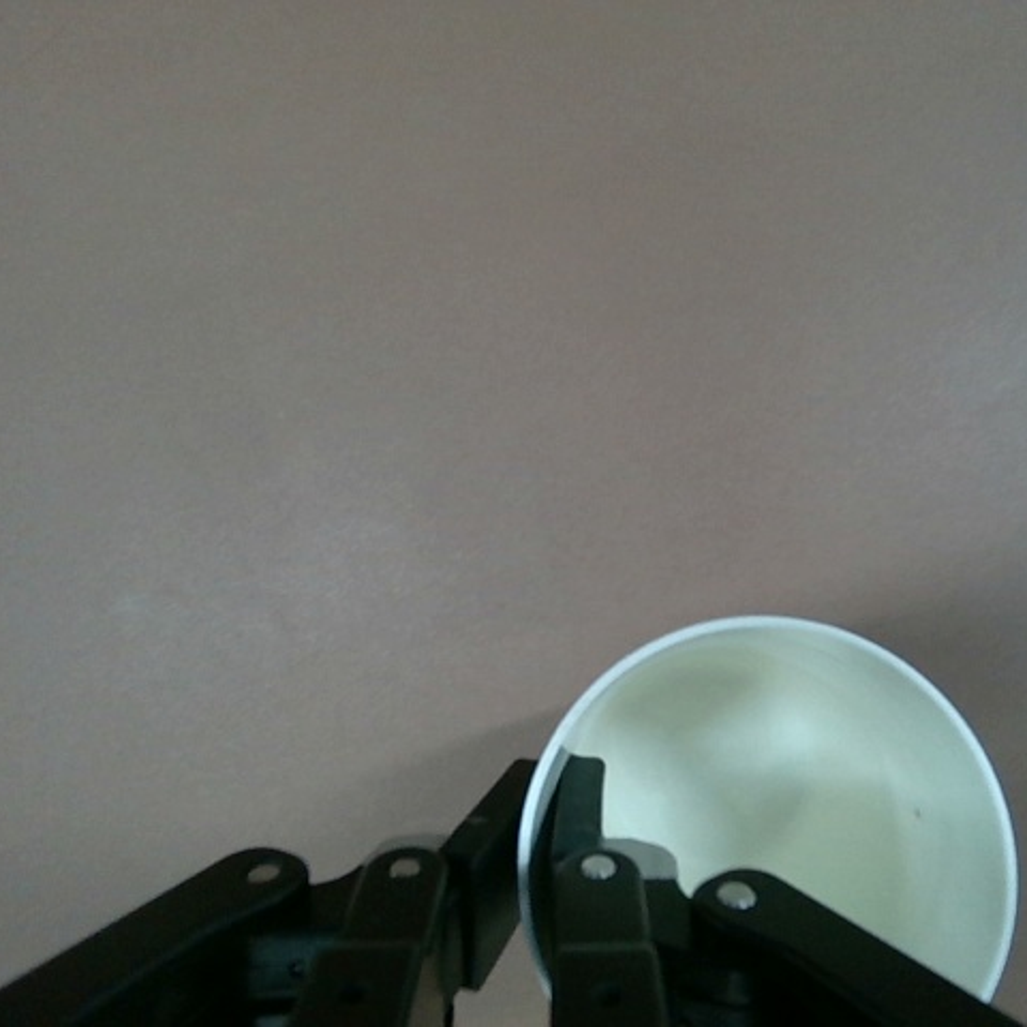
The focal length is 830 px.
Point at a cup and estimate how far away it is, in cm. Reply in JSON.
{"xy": [777, 747], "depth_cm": 19.6}
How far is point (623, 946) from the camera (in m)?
0.10
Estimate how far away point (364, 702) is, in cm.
26.6
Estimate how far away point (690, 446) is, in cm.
27.0
